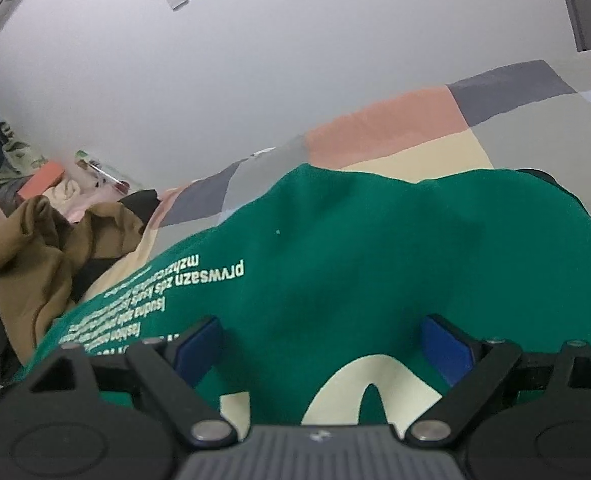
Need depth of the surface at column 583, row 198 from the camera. 25.4 cm.
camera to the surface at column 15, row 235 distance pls 57.1 cm.
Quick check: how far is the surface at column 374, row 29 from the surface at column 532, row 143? 124.3 cm.
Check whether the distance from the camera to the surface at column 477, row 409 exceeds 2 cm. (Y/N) Y.
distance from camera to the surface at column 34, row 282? 58.7 cm.
